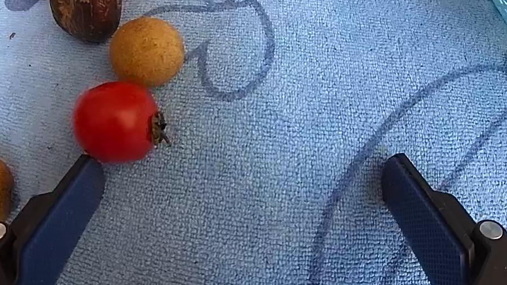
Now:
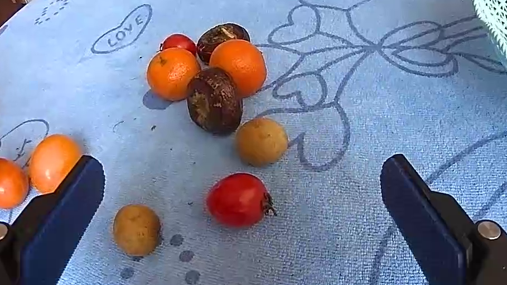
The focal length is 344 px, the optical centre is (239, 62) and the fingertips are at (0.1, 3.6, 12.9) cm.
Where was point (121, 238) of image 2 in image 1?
out of view
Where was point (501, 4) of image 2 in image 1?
out of view
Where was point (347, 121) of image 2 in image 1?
[270, 27]
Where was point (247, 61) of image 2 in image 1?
out of view
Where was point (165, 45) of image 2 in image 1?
out of view
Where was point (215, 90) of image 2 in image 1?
out of view
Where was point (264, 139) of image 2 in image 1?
[148, 49]
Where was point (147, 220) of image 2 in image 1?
out of view
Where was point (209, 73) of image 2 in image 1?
out of view
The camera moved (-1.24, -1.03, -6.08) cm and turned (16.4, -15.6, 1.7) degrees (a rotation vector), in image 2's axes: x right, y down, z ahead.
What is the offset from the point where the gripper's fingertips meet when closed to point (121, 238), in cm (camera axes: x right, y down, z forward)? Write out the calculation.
Same point in image 1: out of view, so can't triangulate
Estimated depth ≈ 14.9 cm
Right of the camera ≈ -6.0 cm
Down from the camera ≈ 8.8 cm
Offset = (right, down, depth) - fingertips = (-6.0, 8.8, 14.9) - (0.1, 3.6, 12.9) = (-6.1, 5.2, 2.0) cm
Between the fingers? no
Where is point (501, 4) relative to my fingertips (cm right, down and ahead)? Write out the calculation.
Same point in image 1: out of view, so can't triangulate
Estimated depth ≈ 19.7 cm
Right of the camera ≈ 19.4 cm
Down from the camera ≈ -4.3 cm
Offset = (right, down, depth) - fingertips = (19.4, -4.3, 19.7) - (0.1, 3.6, 12.9) = (19.3, -7.9, 6.8) cm
Between the fingers? no
